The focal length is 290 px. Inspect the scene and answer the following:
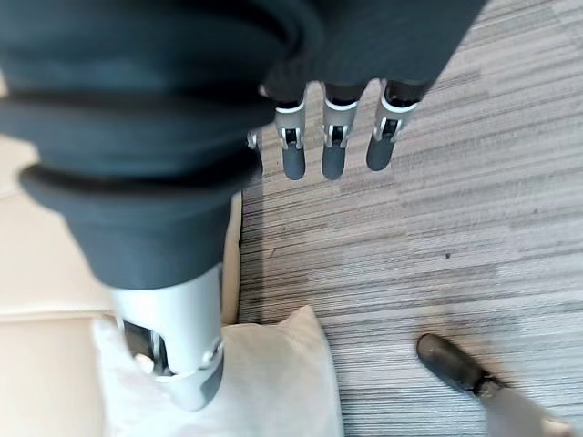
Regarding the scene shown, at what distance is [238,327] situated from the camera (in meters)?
0.395

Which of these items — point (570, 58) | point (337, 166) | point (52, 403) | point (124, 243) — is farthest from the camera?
point (570, 58)

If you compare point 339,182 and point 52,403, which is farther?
point 339,182

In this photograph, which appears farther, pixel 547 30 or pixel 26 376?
pixel 547 30

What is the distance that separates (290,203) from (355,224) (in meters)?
0.169

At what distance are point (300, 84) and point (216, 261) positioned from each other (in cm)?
5.6

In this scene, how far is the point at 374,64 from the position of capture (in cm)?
7.2

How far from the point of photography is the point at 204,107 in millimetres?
49

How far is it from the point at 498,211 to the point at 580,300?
0.636 ft

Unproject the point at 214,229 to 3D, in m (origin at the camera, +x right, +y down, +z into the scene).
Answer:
(-0.016, -0.001, 0.074)

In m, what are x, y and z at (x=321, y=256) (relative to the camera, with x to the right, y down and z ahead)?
(0.096, 0.051, 0.640)

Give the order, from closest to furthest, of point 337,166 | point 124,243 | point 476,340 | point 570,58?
1. point 124,243
2. point 337,166
3. point 476,340
4. point 570,58

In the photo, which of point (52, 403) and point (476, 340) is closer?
point (52, 403)

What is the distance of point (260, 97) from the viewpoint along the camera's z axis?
0.201ft

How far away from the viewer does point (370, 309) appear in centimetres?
57.3

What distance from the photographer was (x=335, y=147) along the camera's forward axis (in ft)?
0.532

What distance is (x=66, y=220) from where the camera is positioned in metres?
0.060

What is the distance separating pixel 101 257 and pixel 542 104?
2.772 ft

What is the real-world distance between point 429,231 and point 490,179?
0.161 m

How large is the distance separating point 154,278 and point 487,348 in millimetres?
607

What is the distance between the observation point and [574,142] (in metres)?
0.558

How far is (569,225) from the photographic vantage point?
20.36 inches

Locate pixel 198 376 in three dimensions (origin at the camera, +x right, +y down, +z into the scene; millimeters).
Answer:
(-27, 49, 98)
